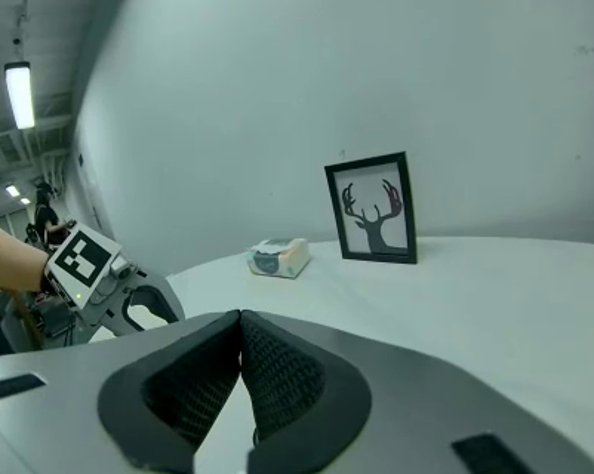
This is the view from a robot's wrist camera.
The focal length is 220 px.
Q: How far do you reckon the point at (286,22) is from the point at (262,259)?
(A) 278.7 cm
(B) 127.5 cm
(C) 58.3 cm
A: C
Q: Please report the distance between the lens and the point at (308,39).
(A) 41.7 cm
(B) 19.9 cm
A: A
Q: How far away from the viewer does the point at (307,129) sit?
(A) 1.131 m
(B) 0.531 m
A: B
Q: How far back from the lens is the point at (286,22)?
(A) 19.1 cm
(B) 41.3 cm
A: B
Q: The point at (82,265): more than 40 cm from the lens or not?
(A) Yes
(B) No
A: B
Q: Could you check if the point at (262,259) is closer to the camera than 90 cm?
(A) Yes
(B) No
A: A
